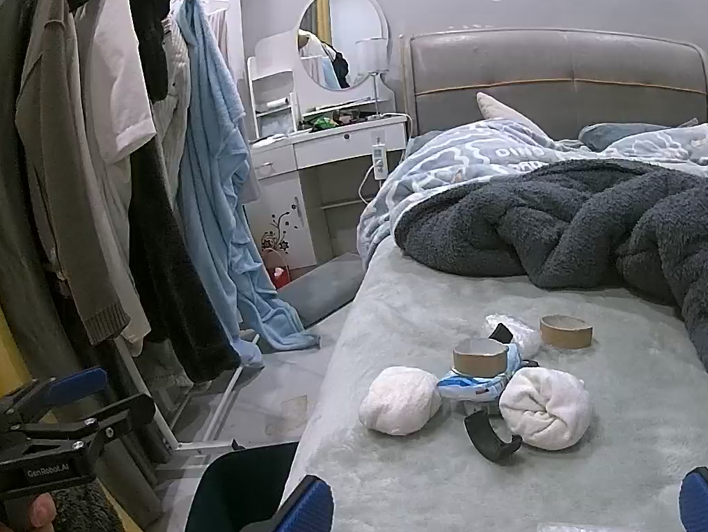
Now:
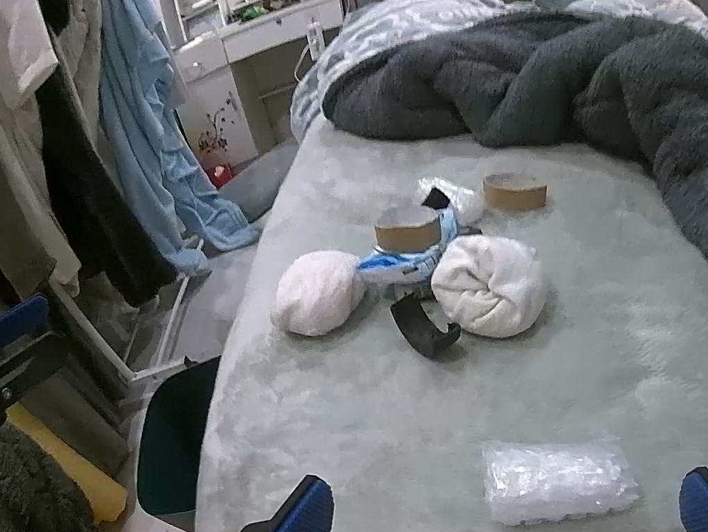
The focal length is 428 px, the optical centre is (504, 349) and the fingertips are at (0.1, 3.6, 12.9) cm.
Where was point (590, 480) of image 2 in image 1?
out of view
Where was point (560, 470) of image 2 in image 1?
out of view
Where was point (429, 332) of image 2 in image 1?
[494, 442]
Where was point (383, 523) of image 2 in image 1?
out of view
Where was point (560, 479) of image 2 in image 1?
out of view
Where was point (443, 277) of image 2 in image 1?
[510, 399]
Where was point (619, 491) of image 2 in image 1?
out of view
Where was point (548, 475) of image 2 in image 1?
out of view
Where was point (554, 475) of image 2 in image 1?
out of view
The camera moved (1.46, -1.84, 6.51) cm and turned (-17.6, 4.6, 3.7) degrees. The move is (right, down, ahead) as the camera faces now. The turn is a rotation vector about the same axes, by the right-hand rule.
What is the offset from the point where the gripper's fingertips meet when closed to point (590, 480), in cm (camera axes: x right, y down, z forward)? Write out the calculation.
Match in image 1: out of view, so can't triangulate
Depth by eye ≈ 17.1 cm
Right of the camera ≈ 3.6 cm
Down from the camera ≈ 5.4 cm
Offset = (right, down, depth) - fingertips = (3.6, 5.4, 17.1) - (0.1, 3.6, 12.9) = (3.5, 1.8, 4.2) cm
Between the fingers? no
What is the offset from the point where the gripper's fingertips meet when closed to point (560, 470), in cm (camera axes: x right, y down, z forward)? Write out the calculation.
Match in image 1: out of view, so can't triangulate
Depth by eye ≈ 17.4 cm
Right of the camera ≈ 2.4 cm
Down from the camera ≈ 5.1 cm
Offset = (right, down, depth) - fingertips = (2.4, 5.1, 17.4) - (0.1, 3.6, 12.9) = (2.3, 1.5, 4.5) cm
Between the fingers? no
